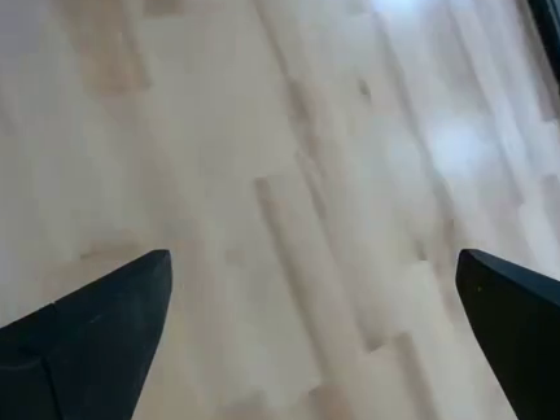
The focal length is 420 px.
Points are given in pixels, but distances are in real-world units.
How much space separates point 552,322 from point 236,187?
0.240 meters

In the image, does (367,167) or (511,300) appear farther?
(367,167)

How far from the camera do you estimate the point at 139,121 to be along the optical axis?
0.275 meters

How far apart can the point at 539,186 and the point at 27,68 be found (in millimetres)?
473

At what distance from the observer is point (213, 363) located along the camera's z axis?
276 millimetres

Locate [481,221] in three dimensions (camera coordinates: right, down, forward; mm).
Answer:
(193, 11, 398)

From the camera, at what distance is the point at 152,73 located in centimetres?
28.3

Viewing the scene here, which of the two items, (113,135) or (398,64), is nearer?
(113,135)

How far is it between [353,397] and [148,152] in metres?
0.231

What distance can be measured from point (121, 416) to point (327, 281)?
0.247m

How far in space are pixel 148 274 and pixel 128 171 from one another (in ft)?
0.636

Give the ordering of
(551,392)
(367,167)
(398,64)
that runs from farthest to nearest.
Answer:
(398,64)
(367,167)
(551,392)

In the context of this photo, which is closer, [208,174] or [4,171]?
[4,171]

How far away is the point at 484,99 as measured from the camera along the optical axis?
0.422m

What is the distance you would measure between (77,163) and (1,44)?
0.081 metres

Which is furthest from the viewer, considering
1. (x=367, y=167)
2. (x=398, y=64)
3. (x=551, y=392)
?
(x=398, y=64)

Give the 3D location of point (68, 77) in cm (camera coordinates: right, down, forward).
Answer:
(-13.1, -8.2, 26.0)

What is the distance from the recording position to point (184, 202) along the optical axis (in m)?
0.282

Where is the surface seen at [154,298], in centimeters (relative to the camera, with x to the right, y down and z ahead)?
(-2.8, 2.0, 9.5)

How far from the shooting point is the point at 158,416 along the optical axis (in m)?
0.259

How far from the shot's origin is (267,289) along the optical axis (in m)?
0.299

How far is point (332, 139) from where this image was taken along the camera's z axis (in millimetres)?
338

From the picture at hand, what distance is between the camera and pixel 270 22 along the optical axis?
32.7 centimetres
